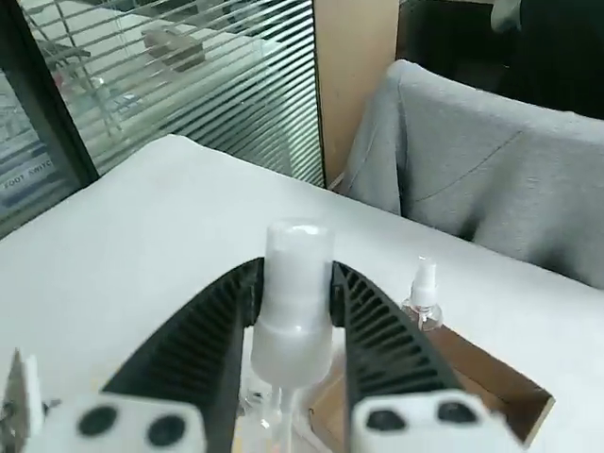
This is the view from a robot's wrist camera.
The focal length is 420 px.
What's the distance between the spot at (491, 321) and the box at (495, 387)?
roughly 13.5cm
Determine whether the spot at (560, 316) or the box at (495, 387) is closer to the camera.
the box at (495, 387)
From the camera's point of view, is the spot at (536, 161) more than 60cm away? Yes or no?
no
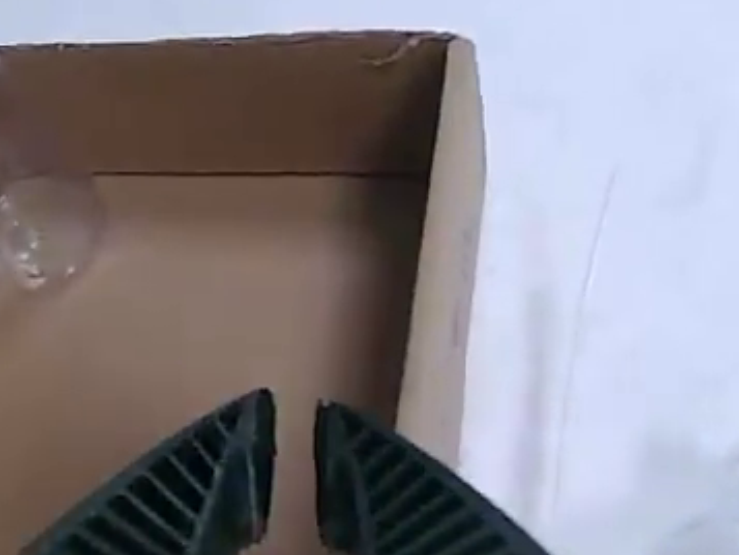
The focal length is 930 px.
What's the distance between the cardboard box at (172, 336) and the spot at (578, 88)?
roughly 15.5cm
Determine whether the cardboard box at (172, 336) or the spot at (212, 458) is closer to the camera.
the spot at (212, 458)
From the camera's point of view, is the spot at (675, 386) more than 10cm away? Yes or no?
yes
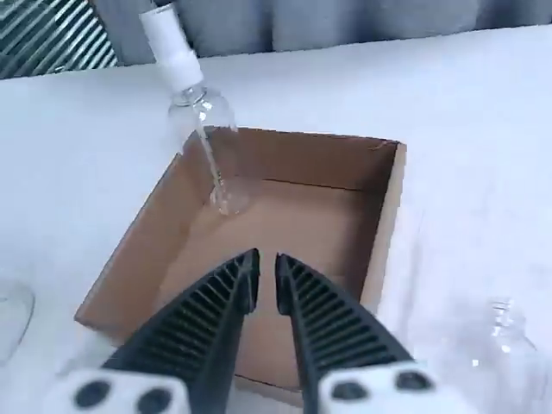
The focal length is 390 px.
What's the distance between the cardboard box at (385, 216) and the spot at (109, 109)?
roughly 40.7cm
Determine whether the cardboard box at (385, 216) or the spot at (109, 109) is closer to the camera.
the cardboard box at (385, 216)
From the camera's point of view, is the spot at (326, 262) more than 50cm away? Yes or no?
no
